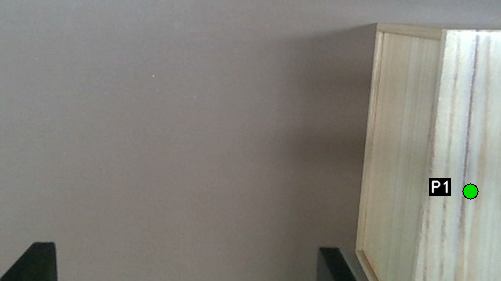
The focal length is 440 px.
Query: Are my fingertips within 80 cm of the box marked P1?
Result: yes
